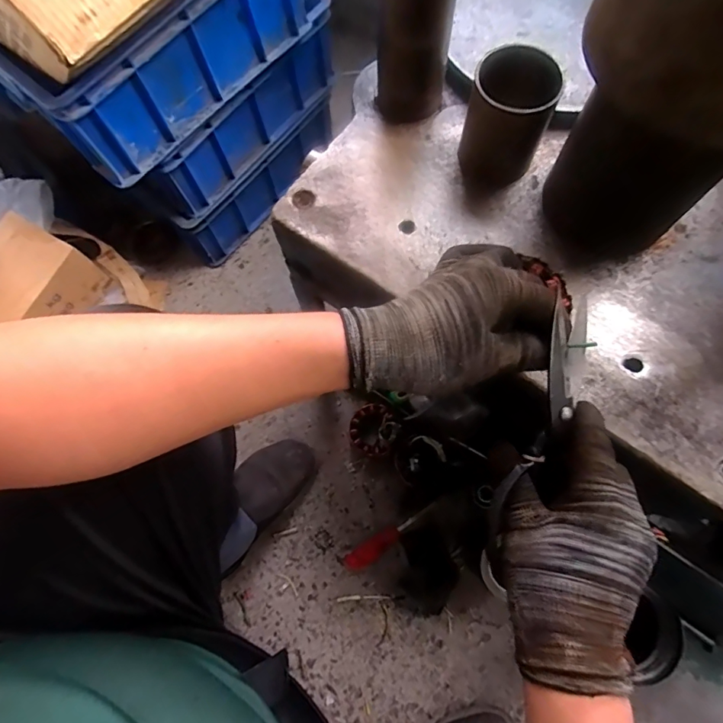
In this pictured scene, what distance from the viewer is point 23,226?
0.650 metres

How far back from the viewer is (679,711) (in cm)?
69.4

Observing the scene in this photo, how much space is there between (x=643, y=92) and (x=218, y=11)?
573 mm

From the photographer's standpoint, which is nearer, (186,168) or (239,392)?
(239,392)

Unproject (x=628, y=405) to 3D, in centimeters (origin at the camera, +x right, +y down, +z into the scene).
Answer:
(21.5, 3.5, 36.7)

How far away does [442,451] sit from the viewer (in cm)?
76.1

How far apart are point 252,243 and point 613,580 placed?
0.853 metres

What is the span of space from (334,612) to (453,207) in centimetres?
64.0

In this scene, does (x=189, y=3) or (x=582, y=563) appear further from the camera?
(x=189, y=3)

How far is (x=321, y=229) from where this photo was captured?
426 mm

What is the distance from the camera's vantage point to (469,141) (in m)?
0.424

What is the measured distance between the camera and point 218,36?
2.015 feet

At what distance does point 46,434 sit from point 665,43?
0.378 m

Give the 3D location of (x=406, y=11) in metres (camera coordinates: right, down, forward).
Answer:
(0.035, -0.273, 0.356)

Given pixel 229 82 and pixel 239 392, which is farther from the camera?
pixel 229 82

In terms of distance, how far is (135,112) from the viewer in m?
0.587

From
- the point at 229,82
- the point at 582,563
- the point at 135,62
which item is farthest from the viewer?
the point at 229,82

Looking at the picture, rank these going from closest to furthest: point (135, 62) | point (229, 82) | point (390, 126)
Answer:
point (390, 126) → point (135, 62) → point (229, 82)

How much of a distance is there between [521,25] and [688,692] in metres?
0.942

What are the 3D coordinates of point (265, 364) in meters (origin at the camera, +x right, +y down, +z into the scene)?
(-0.059, 0.002, 0.278)

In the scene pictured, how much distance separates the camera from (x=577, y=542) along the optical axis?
0.889 ft

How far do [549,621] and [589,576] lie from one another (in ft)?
0.116

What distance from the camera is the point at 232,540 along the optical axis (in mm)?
675
